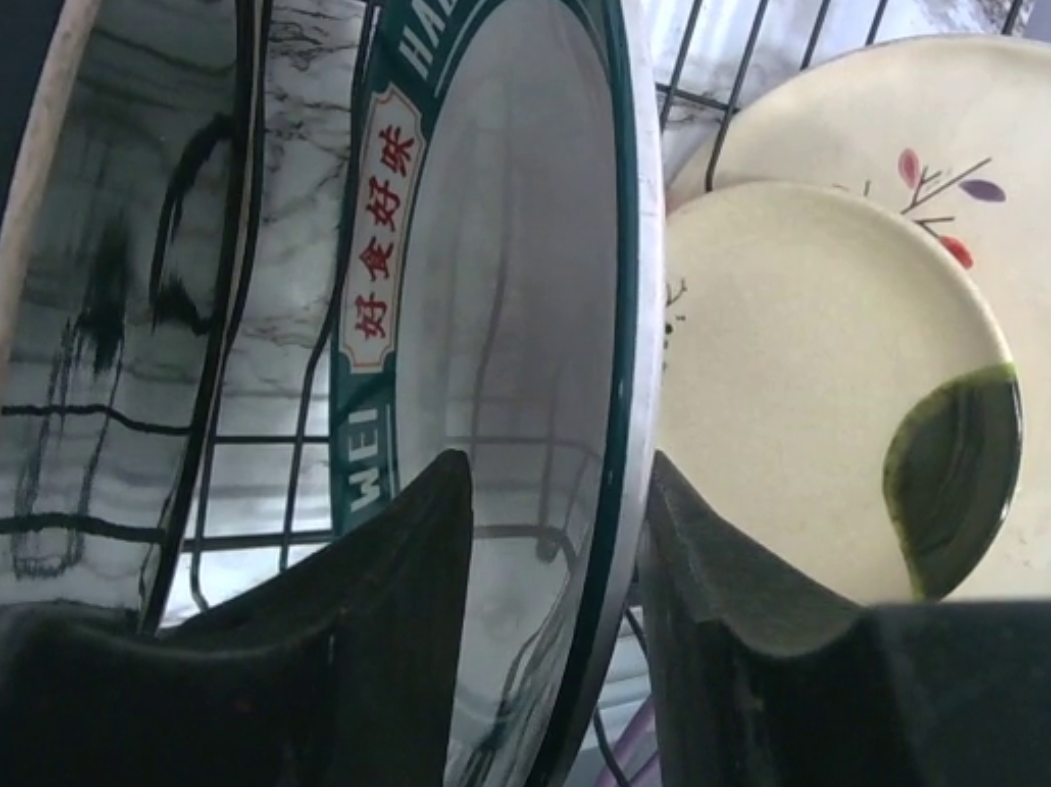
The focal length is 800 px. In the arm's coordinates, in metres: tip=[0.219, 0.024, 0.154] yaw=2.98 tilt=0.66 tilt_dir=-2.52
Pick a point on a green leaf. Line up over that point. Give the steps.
Green leaf: at (962, 476)
Where the gripper would land: (423, 332)
Error right in the picture: about 0.134 m
Error up in the picture: about -0.048 m
Picture right, in the arm's axes = (cos(yaw), sin(yaw)) = (cos(2.98), sin(2.98)) = (-0.987, 0.161)
Picture up, in the arm's axes = (-sin(yaw), cos(yaw)) = (-0.161, -0.987)
Move = error right * picture right + error up * picture up = 0.134 * (-0.987, 0.161) + (-0.048) * (-0.161, -0.987) = (-0.125, 0.069) m
New position = tip + move = (0.219, 0.024) + (-0.125, 0.069) = (0.094, 0.093) m
Length of the move = sqrt((-0.125)^2 + 0.069^2) = 0.143 m
Lined up already (within 0.02 m)? 0.143 >= 0.02, so no
